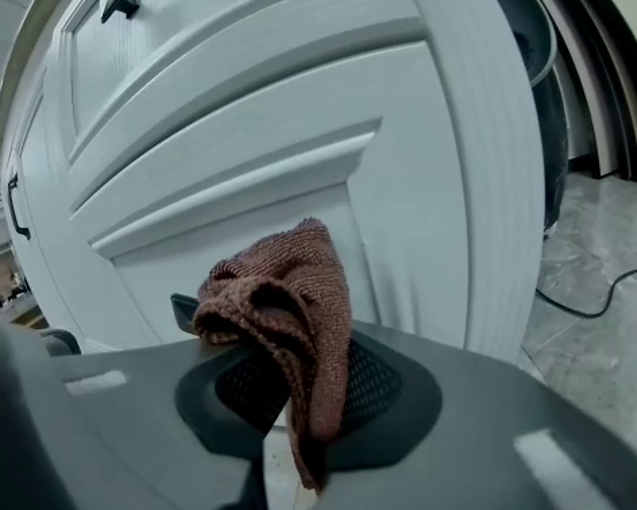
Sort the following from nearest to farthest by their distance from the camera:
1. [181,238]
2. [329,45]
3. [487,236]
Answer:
[329,45], [487,236], [181,238]

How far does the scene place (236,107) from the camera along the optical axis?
6.8cm

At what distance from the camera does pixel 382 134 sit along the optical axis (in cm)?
6.7

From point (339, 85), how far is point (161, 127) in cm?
9.1

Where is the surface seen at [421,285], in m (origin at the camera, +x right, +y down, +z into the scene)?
(0.051, 0.016, 0.096)

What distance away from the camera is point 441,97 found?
57 millimetres

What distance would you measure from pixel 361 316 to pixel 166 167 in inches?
5.14

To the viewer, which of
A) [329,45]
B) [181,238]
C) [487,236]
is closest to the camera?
[329,45]

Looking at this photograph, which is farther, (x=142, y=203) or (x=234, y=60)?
(x=142, y=203)

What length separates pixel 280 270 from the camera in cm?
8.2

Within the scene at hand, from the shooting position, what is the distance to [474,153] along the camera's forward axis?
0.065m

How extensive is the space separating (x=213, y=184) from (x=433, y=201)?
9.9 cm

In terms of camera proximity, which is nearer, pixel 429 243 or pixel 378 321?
pixel 429 243

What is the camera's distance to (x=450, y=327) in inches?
4.19

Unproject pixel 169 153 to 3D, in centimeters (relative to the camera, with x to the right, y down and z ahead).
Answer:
(-7.5, -4.8, 8.0)

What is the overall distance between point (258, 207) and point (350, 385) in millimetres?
93

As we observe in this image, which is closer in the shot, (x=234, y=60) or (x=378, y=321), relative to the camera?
(x=234, y=60)

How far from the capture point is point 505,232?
7.8 centimetres

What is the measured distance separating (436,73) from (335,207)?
0.071 m

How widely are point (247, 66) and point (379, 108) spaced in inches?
2.29

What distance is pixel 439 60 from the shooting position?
5.0 centimetres

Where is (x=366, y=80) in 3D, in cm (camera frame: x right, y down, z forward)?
(1.8, -6.5, 5.9)

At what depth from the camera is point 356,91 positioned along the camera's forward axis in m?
0.061
